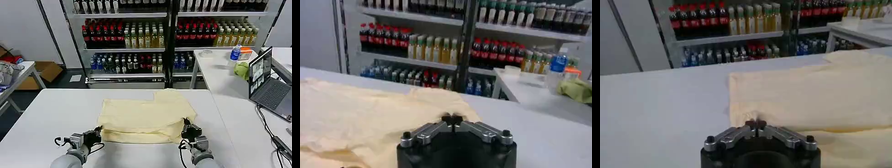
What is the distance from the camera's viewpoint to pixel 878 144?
0.221 m

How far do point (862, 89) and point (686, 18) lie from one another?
117.5 centimetres

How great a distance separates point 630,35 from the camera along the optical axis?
65.16 inches

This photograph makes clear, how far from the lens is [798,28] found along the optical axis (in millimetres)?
1154

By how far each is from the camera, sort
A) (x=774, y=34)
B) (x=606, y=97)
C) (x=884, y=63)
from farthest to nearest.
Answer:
1. (x=774, y=34)
2. (x=884, y=63)
3. (x=606, y=97)

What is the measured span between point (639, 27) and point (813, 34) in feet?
6.020

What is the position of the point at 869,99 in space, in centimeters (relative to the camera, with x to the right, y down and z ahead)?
(25.8, 3.0, 31.2)

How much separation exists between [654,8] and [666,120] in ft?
3.286

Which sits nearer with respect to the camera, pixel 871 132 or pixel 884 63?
pixel 871 132

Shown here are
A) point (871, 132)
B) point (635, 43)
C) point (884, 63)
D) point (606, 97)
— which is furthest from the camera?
point (635, 43)

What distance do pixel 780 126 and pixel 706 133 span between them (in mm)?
131

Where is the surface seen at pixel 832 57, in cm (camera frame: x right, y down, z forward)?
(30.1, -10.0, 52.1)

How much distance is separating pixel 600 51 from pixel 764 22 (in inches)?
73.55

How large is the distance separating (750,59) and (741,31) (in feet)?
0.820

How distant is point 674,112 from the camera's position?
0.317 metres

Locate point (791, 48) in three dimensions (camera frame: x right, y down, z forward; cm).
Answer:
(36.4, -30.5, 123.2)

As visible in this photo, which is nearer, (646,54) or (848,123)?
(848,123)

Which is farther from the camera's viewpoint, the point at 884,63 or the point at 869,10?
the point at 869,10

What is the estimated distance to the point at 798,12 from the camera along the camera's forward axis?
1.099 m

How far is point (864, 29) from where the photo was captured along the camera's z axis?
0.865 m

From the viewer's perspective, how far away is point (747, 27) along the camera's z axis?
1.213 meters

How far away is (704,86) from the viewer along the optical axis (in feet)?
1.326

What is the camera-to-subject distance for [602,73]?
5.962 ft
